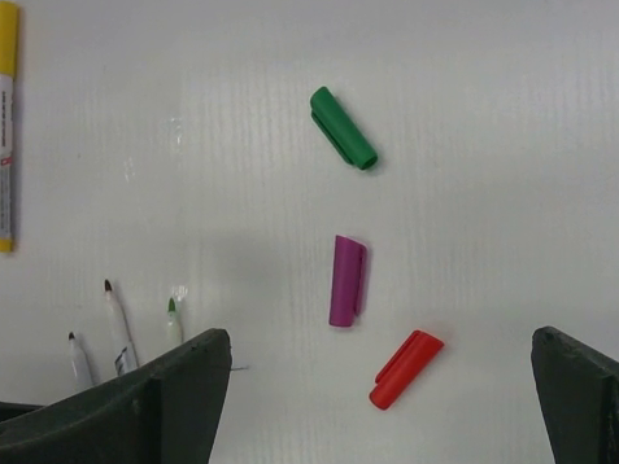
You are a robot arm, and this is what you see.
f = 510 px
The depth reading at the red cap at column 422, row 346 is 9 inches.
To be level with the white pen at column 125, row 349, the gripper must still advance 2 inches.
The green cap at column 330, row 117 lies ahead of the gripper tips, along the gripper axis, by 5 inches.
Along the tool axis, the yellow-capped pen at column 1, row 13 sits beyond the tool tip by 8 inches.
